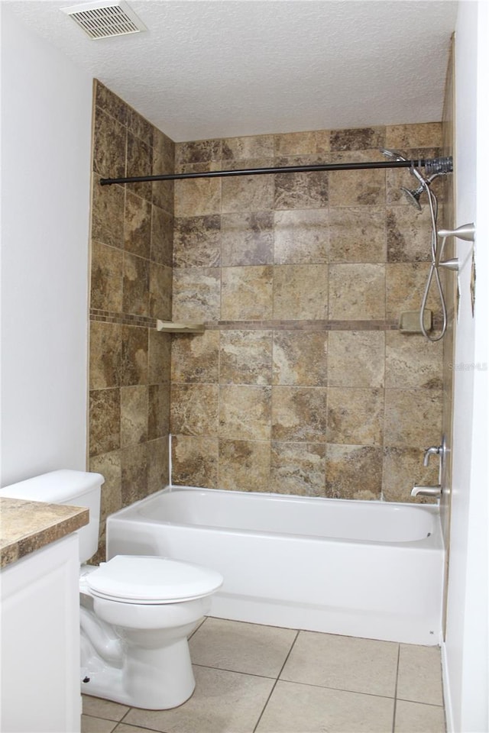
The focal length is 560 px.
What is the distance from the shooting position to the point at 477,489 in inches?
51.3

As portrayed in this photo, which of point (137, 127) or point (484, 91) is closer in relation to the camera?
point (484, 91)

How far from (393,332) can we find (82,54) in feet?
6.56

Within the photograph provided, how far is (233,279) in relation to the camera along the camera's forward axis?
131 inches

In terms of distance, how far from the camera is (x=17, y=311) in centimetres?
213

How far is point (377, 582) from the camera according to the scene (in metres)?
2.42

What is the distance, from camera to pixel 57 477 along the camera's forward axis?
2184 millimetres

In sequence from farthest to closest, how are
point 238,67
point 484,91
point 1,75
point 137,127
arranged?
point 137,127, point 238,67, point 1,75, point 484,91

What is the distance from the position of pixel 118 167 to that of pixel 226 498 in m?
1.88

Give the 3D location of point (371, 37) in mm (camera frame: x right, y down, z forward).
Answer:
(501, -1296, 2223)

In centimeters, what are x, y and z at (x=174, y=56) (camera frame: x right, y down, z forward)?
(-30, -132, 239)

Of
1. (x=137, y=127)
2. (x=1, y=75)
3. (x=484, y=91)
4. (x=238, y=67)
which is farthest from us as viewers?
(x=137, y=127)

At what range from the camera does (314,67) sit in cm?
246

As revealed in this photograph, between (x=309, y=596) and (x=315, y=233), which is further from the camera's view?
(x=315, y=233)

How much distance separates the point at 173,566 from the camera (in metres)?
2.13

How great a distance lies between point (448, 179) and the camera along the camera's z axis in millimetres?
2504

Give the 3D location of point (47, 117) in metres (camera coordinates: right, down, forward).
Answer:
(-0.80, -1.01, 2.28)

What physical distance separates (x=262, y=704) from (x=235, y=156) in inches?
110

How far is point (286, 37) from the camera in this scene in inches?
87.4

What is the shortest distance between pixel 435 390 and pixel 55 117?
2.25 m

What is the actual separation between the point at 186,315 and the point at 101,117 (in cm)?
121

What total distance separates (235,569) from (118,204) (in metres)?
1.85

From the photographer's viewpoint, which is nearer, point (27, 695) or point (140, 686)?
point (27, 695)
